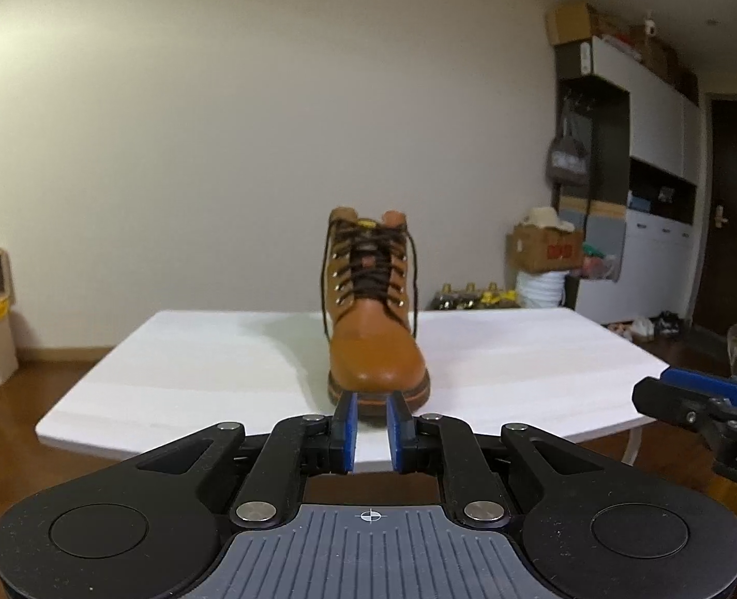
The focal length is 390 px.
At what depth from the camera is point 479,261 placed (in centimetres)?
230.5

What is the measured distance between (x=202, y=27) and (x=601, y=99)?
253.9 cm

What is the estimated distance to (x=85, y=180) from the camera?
1.646 meters

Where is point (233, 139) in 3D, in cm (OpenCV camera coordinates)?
(-68.4, -81.2, 177.9)

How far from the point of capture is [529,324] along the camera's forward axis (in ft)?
2.302

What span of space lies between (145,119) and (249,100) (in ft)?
1.874

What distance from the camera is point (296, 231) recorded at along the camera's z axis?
2004mm

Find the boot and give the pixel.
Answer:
[375,337]

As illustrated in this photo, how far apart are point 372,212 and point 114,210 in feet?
4.689

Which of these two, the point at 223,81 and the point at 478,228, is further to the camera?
the point at 478,228

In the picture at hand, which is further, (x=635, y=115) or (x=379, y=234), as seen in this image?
(x=635, y=115)

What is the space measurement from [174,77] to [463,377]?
6.590 feet

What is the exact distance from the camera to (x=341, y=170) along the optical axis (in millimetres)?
1948

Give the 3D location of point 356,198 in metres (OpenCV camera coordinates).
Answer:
(-0.065, -0.534, 2.014)

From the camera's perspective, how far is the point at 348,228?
467 millimetres

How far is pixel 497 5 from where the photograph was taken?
1.791 metres

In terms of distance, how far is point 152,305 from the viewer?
1.954 metres

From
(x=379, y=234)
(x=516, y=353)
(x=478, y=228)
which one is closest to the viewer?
(x=379, y=234)
